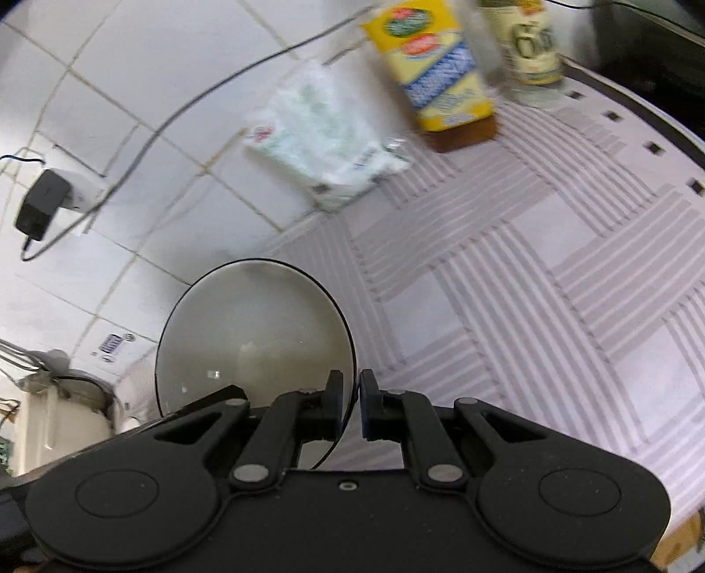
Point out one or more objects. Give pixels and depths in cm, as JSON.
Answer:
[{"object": "bowl", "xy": [256, 335], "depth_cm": 17.6}]

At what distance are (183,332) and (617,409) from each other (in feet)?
0.834

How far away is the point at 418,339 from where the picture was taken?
23.5cm

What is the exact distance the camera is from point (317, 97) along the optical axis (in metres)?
0.255

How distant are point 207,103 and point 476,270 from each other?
29.0 cm

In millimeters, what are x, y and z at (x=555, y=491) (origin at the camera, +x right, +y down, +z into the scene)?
(39, 35, 45)

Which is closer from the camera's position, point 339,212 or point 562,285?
point 562,285

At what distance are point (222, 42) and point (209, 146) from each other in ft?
0.372

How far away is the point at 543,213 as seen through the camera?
21.6 centimetres

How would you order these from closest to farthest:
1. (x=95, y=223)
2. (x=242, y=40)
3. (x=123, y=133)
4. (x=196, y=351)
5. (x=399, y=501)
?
(x=399, y=501)
(x=196, y=351)
(x=242, y=40)
(x=123, y=133)
(x=95, y=223)

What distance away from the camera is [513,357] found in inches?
7.49

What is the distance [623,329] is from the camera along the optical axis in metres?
0.151

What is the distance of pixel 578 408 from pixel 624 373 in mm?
37

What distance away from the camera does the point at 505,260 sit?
220 millimetres

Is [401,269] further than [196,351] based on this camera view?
Yes

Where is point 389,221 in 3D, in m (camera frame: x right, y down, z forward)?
(0.039, -0.078, 0.303)

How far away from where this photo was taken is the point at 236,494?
0.165ft

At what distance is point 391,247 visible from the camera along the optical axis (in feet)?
0.939
